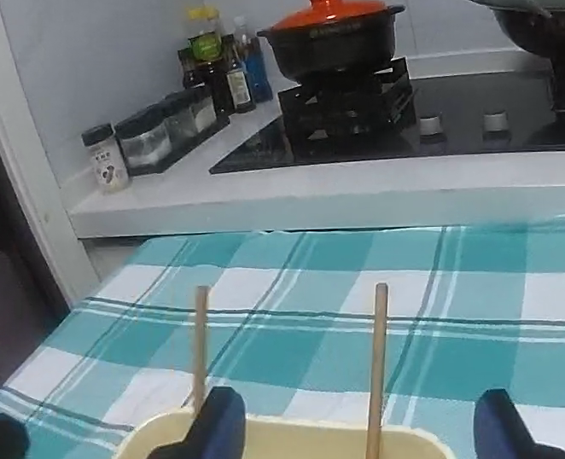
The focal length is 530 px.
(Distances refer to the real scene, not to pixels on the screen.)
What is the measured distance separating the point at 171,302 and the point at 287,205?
0.182 meters

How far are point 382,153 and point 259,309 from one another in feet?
0.897

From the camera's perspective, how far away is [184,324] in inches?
21.68

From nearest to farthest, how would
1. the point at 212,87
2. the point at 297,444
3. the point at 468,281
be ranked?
the point at 297,444 < the point at 468,281 < the point at 212,87

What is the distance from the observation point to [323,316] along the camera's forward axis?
0.494m

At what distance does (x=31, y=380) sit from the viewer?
1.736 ft

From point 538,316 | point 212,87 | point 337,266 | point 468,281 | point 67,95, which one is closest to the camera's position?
point 538,316

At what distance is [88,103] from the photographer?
2.871 feet

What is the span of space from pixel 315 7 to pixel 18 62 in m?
0.490

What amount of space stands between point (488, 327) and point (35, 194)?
696 mm

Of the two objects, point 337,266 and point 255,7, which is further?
point 255,7

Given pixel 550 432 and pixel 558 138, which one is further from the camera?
pixel 558 138

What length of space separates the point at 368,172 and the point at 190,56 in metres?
0.610

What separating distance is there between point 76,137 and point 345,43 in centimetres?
47.5

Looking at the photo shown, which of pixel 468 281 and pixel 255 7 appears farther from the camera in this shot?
pixel 255 7

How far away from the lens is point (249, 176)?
739mm

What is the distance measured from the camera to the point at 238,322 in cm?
52.3

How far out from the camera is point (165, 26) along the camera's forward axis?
3.450 feet

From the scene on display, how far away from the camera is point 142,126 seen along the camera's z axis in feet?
2.867

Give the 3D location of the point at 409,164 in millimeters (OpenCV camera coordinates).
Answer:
(154, -81, 629)

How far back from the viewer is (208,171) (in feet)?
2.674

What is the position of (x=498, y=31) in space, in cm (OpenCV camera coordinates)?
(42.6, -41.1, 95.3)

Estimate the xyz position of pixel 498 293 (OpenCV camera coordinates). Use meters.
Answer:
(0.197, 0.058, 0.450)
